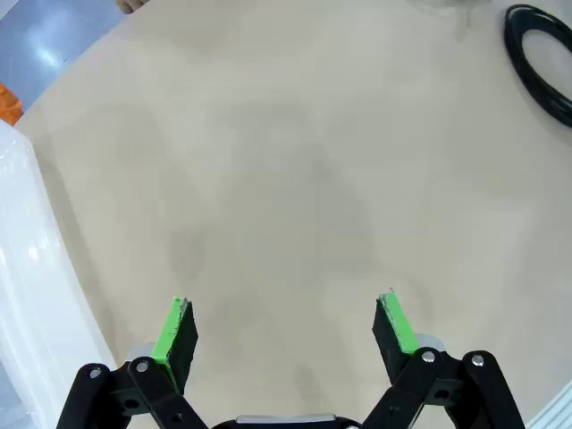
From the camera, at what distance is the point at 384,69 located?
0.826ft

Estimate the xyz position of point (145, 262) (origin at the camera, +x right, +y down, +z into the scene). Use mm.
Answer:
(-119, 36, 257)

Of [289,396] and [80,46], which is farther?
[80,46]

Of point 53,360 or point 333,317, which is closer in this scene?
point 53,360

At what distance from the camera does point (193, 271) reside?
0.252 m

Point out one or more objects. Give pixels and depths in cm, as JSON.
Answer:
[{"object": "white translucent box wall", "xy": [26, 296], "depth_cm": 17.0}]

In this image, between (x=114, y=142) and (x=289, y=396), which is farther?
(x=114, y=142)

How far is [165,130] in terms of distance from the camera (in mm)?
268

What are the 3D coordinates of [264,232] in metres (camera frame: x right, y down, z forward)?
(-0.016, 0.010, 0.248)

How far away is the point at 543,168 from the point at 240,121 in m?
0.277

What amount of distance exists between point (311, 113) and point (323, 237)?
3.96 inches

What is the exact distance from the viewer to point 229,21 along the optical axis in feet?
0.902

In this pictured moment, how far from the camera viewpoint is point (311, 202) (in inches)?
9.71

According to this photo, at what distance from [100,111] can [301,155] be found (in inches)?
8.37

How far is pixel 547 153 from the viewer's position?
0.742ft

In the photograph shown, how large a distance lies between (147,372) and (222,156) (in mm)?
197

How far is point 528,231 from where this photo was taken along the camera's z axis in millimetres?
223

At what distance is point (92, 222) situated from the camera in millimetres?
268
